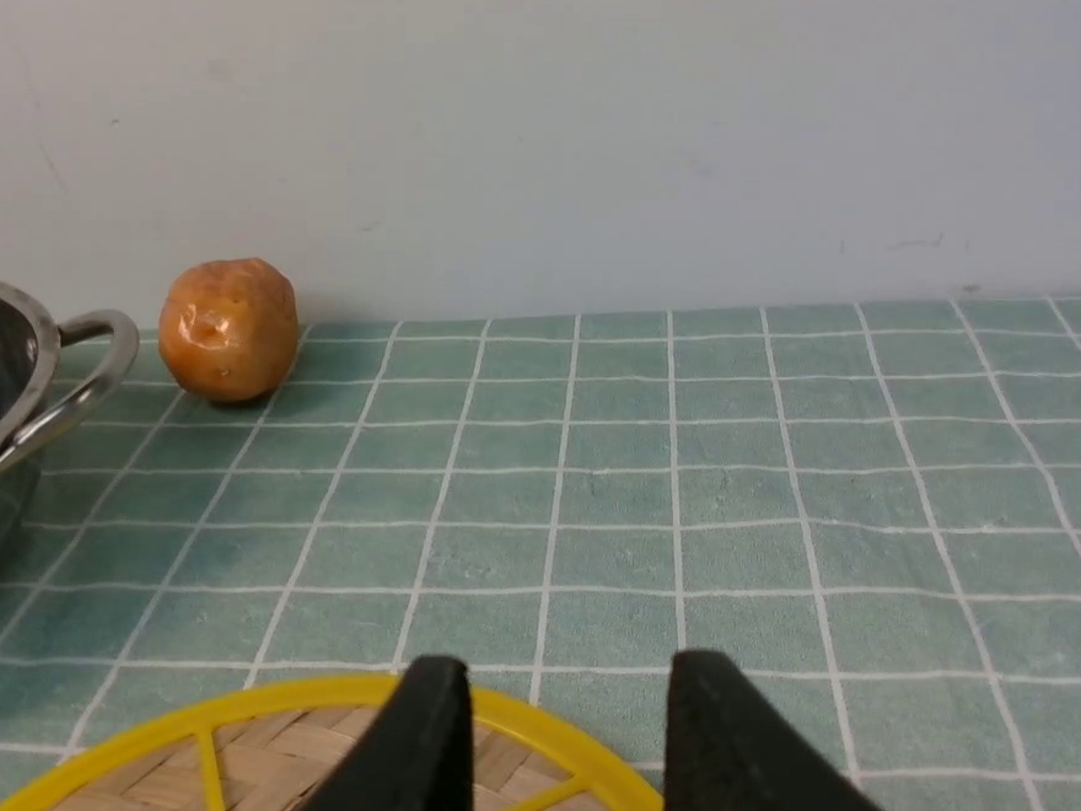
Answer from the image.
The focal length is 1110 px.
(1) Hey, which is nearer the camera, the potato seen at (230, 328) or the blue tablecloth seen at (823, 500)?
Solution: The blue tablecloth is nearer.
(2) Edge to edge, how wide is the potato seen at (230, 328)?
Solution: I'd estimate 6.1 cm.
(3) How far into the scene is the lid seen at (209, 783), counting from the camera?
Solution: Roughly 29.4 cm from the viewpoint.
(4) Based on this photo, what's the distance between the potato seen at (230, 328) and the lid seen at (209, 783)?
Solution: About 23.3 cm apart.
